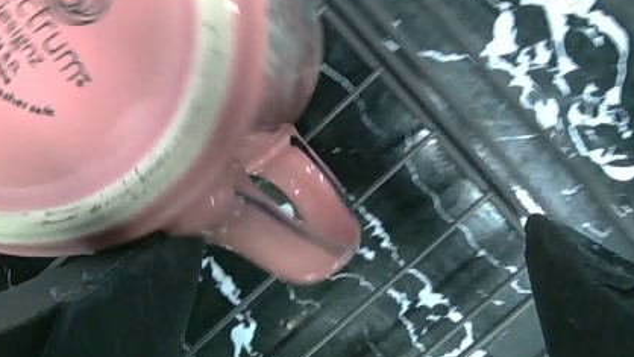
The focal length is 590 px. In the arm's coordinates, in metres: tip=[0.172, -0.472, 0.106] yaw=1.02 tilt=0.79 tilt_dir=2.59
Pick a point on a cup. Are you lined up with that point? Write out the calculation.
Cup: at (103, 37)
Where the gripper would land if it went straight down: (366, 183)
Error right in the image ≈ -0.045 m
Error up in the image ≈ 0.042 m
Image right, in the arm's axes = (cos(yaw), sin(yaw)) = (cos(1.02), sin(1.02)) = (0.523, 0.852)
Image up, in the arm's axes = (-sin(yaw), cos(yaw)) = (-0.852, 0.523)
Move = error right × image right + error up × image up = -0.045 × (0.523, 0.852) + 0.042 × (-0.852, 0.523) = (-0.059, -0.016) m
New position = tip + move = (0.172, -0.472) + (-0.059, -0.016) = (0.113, -0.488) m
Distance to move = √((-0.059)² + (-0.016)²) = 0.061 m
Lined up (within 0.02 m)? 0.061 ≥ 0.02, so no
